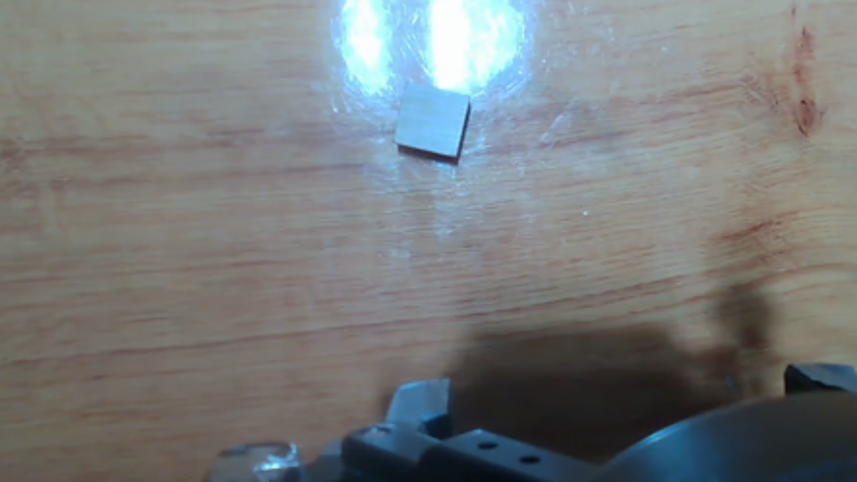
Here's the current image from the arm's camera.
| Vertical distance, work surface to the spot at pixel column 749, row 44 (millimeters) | 0 |
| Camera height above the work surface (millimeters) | 426 |
